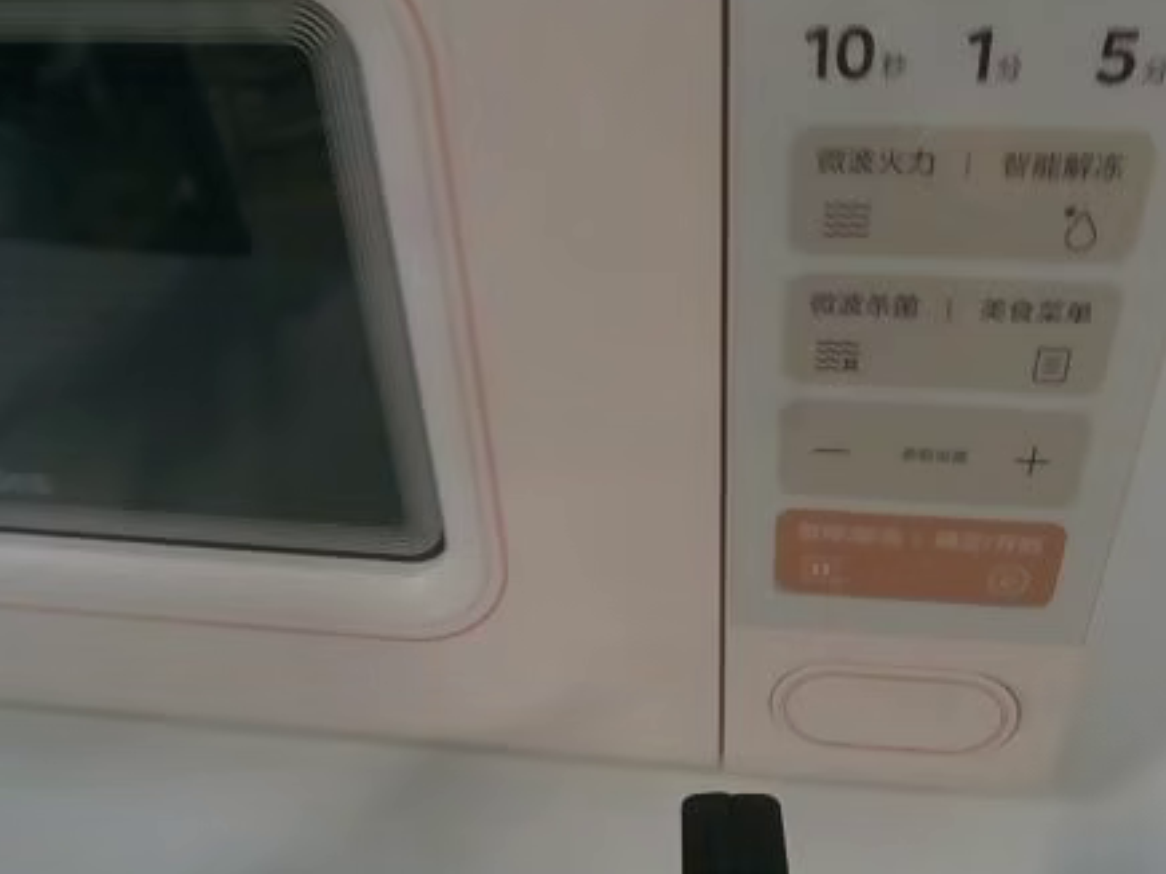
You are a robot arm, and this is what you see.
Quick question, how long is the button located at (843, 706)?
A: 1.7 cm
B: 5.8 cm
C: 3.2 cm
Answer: B
